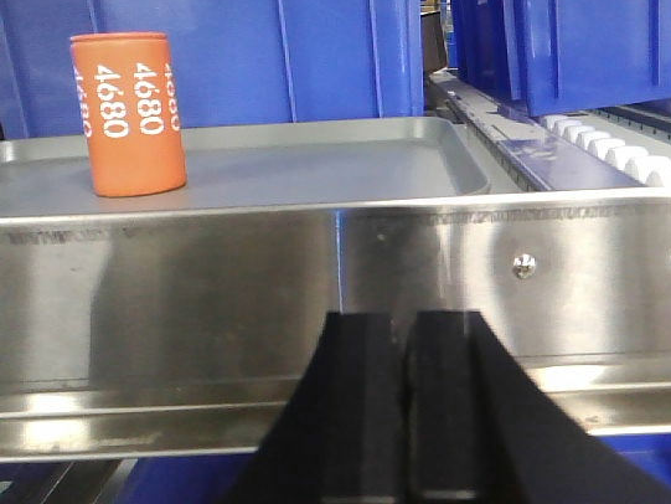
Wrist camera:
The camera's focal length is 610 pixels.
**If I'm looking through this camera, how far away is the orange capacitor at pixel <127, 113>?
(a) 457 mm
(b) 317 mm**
b

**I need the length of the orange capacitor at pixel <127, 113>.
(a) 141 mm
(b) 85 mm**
b

